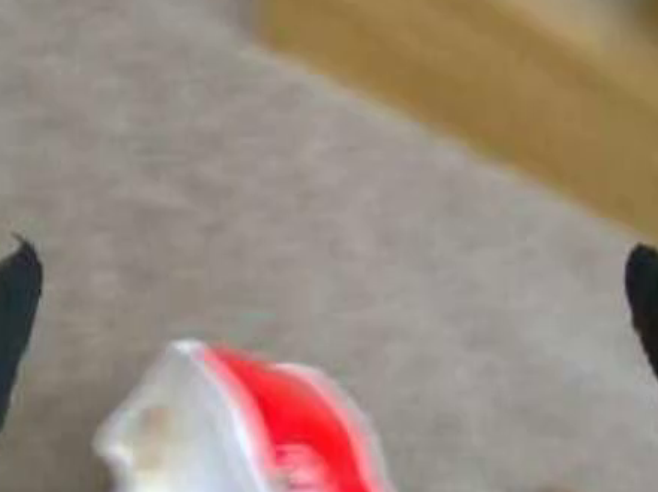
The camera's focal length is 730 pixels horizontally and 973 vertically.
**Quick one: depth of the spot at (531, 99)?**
58.5cm

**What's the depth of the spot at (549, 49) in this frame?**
56.5cm

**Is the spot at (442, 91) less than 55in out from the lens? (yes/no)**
yes

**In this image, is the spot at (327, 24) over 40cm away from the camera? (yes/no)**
yes

